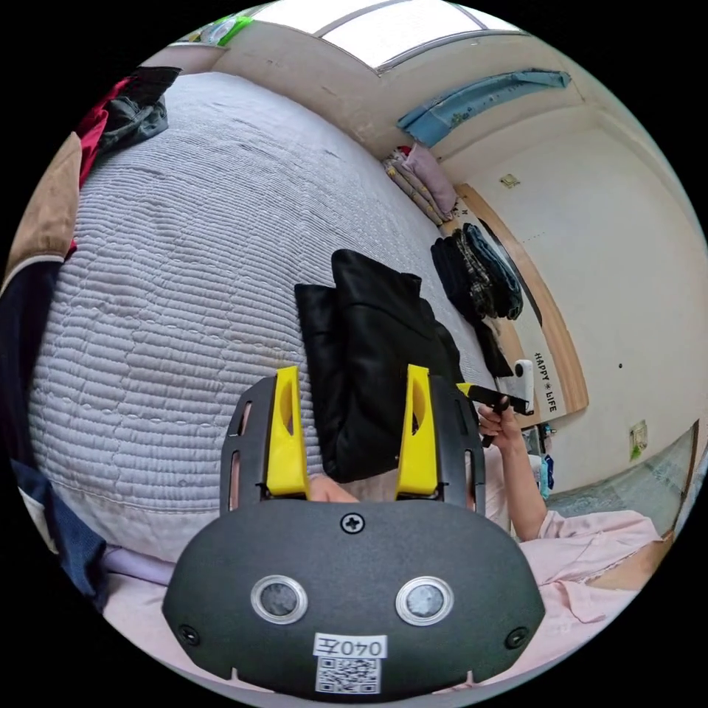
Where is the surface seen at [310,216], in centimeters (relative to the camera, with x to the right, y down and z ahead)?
(-8.9, -27.5, 33.3)

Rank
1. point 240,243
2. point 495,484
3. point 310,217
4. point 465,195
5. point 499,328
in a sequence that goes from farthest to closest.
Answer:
point 465,195, point 499,328, point 495,484, point 310,217, point 240,243

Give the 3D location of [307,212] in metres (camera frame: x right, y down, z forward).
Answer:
(-0.097, -0.285, 0.330)

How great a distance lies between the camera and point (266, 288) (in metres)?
0.210

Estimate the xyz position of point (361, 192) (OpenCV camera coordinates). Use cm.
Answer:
(1.2, -62.7, 62.0)

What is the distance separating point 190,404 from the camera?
0.417ft

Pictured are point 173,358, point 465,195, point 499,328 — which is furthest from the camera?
point 465,195

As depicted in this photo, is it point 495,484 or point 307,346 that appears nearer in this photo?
point 307,346

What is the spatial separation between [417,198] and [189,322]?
2012 millimetres

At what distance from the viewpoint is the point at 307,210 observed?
33.3 centimetres

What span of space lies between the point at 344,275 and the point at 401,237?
0.665m

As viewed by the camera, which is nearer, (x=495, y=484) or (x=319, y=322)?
(x=319, y=322)

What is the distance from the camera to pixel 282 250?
0.248 metres

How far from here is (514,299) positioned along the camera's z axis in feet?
2.390

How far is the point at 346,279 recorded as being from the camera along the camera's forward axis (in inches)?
8.16

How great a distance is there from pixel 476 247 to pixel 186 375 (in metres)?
1.137

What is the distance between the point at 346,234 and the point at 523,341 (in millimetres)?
1396

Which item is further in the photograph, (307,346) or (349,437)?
(307,346)

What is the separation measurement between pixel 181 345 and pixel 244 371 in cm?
6.0

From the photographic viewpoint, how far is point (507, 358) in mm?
1205

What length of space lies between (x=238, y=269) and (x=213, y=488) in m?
0.210

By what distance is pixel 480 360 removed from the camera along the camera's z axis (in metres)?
0.914

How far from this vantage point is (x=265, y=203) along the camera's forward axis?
0.846 ft
